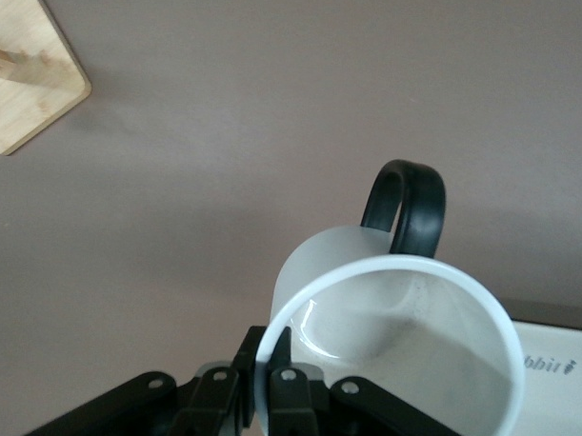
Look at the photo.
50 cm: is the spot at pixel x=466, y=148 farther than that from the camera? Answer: Nope.
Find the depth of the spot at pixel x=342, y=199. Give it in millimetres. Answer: 410 mm.
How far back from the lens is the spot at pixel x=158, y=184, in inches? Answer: 17.4 in.
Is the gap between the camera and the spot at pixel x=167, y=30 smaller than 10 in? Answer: Nope.
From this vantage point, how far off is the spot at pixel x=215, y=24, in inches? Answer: 16.3 in.
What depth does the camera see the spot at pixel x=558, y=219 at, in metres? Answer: 0.376 m.
